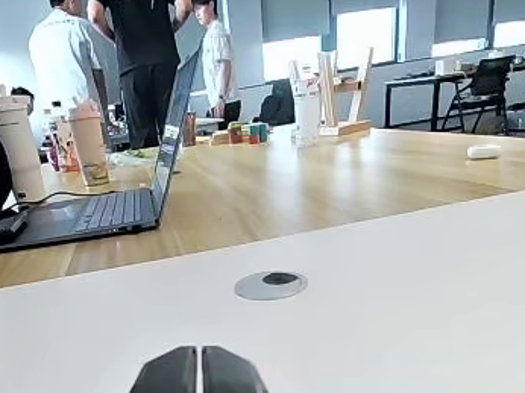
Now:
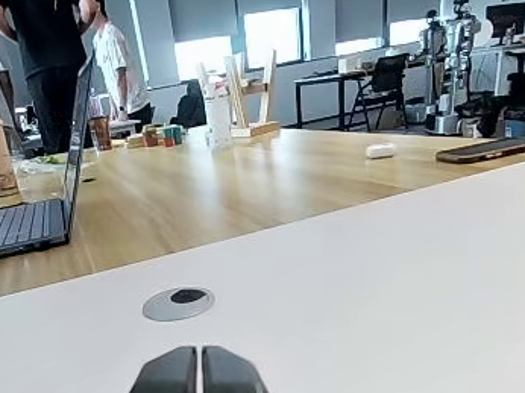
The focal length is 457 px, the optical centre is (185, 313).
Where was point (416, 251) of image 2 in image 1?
[523, 250]
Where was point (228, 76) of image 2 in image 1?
[320, 74]
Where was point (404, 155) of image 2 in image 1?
[509, 157]
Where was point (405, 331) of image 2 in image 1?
[509, 325]
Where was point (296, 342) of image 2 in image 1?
[390, 327]
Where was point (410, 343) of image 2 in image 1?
[514, 336]
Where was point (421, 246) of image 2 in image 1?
out of view
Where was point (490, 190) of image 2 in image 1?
out of view
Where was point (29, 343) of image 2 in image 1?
[127, 311]
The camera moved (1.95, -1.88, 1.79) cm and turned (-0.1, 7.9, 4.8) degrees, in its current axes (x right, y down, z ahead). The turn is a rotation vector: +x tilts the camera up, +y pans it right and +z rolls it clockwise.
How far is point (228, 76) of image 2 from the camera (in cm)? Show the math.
Same point in image 1: (320, 74)
Lens distortion: small
Corrected for the turn = (320, 74) rotated by (0.1, -7.9, -4.8) degrees = (234, 72)
Shift in x = 234 − 228 = 6 px, too small to triangulate
Estimated depth ≈ 128.2 cm
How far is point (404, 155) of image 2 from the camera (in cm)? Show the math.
Same point in image 1: (509, 157)
Lens distortion: small
Corrected for the turn = (509, 157) rotated by (0.1, -7.9, -4.8) degrees = (410, 147)
Shift in y = 147 − 155 = -8 px, too small to triangulate
Estimated depth ≈ 72.8 cm
